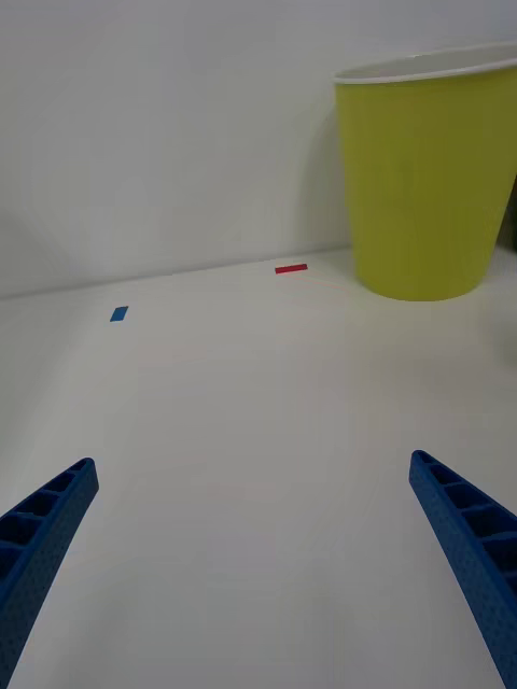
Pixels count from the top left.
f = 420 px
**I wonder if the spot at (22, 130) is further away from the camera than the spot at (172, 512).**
Yes

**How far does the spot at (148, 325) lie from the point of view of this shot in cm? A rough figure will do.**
54

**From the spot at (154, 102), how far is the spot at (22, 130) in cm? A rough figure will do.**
17

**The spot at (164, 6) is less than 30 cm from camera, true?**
No

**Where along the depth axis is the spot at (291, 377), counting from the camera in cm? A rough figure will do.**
41

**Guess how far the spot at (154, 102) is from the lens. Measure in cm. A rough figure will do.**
51

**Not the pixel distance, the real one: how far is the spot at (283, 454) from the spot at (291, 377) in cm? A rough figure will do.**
10

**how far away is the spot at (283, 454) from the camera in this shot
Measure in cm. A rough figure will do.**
33

